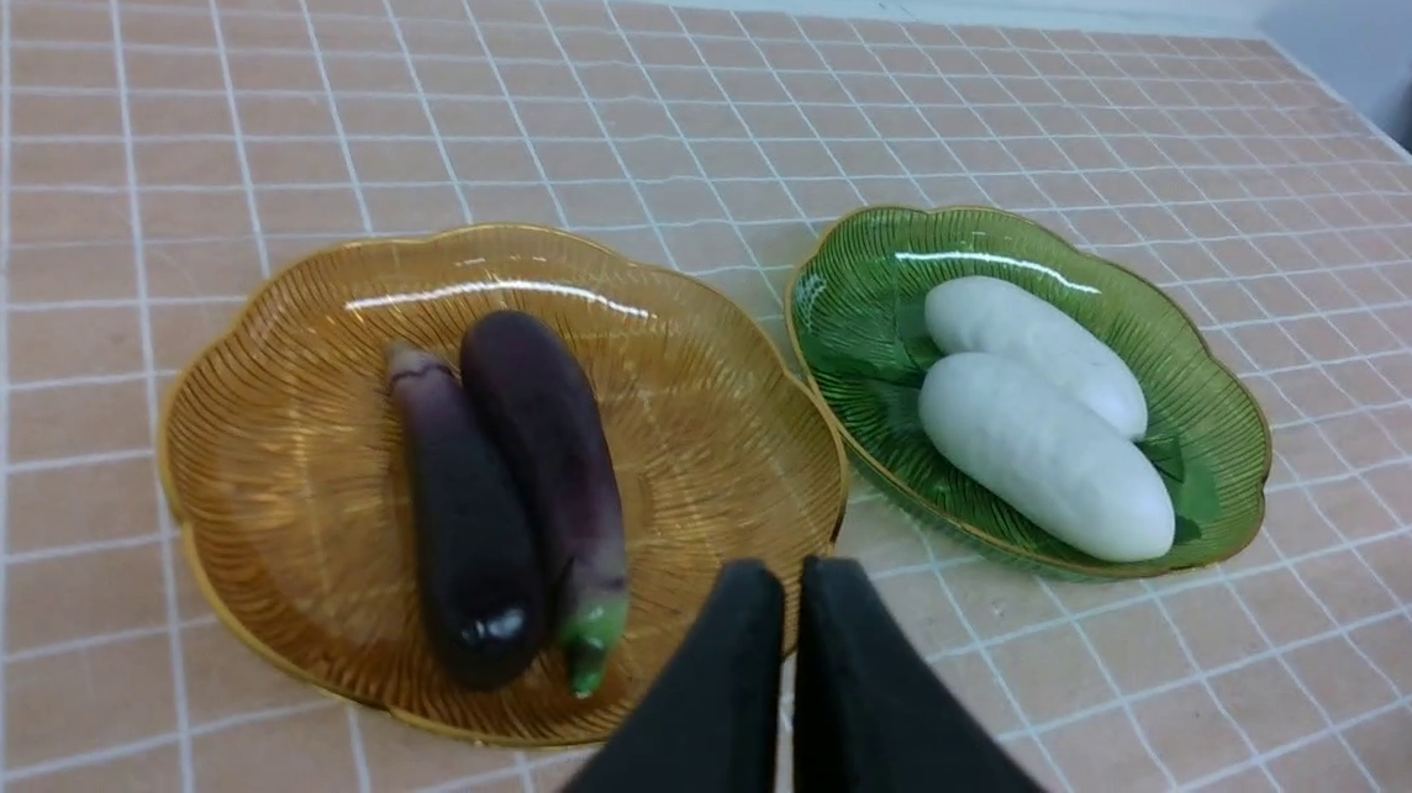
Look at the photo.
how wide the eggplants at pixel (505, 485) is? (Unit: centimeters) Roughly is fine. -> 4 centimeters
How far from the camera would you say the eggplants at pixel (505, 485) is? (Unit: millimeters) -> 408 millimeters
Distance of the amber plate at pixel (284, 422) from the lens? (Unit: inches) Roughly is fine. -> 17 inches
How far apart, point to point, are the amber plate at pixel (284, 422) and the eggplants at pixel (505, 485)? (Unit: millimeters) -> 94 millimeters
